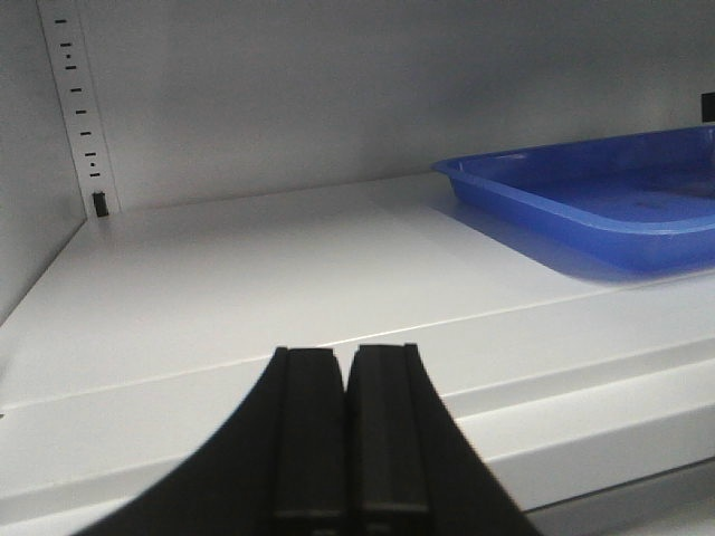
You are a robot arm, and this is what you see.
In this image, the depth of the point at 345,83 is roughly 22.6 inches.
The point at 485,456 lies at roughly 7.1 inches from the camera.
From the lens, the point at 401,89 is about 23.3 inches away.
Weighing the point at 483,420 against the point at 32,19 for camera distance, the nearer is the point at 483,420.
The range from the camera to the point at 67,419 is 8.2 inches.
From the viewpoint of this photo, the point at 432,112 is 23.9 inches away.
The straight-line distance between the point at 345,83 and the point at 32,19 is 11.2 inches.
